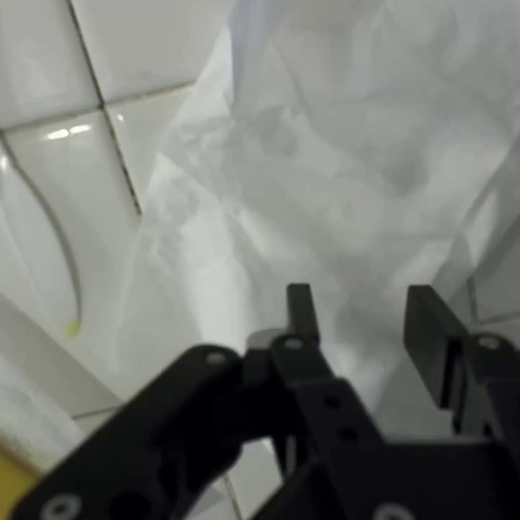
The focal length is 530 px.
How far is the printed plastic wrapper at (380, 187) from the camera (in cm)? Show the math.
Actual span ≈ 11.7 cm
Edge pixels: (209, 60), (480, 261)
Span in the image = √((480 - 209)² + (261 - 60)²) = 337 px
Depth = focal length · actual span / span in the image = 530 · 11.7 / 337 = 18.4 cm
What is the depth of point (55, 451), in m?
0.20
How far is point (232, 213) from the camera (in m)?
0.18
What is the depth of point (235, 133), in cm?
16.9
